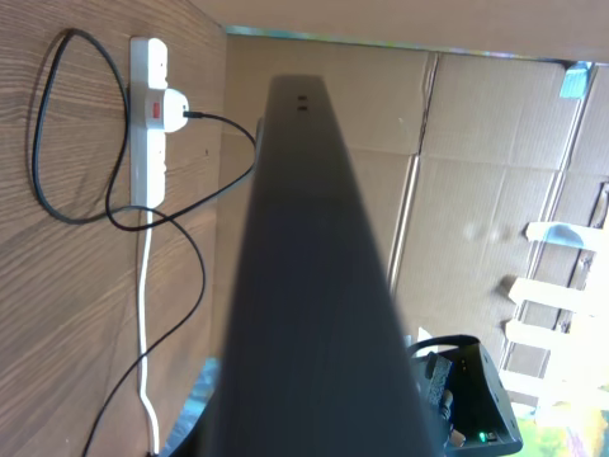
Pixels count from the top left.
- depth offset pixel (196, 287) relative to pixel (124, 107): 0.410 metres
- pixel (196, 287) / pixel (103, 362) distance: 0.388 metres
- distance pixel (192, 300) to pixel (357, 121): 0.533 metres
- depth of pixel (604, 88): 0.891 metres
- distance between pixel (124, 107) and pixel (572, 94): 0.886 metres
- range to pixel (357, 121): 0.935 metres
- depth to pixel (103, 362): 0.490 metres
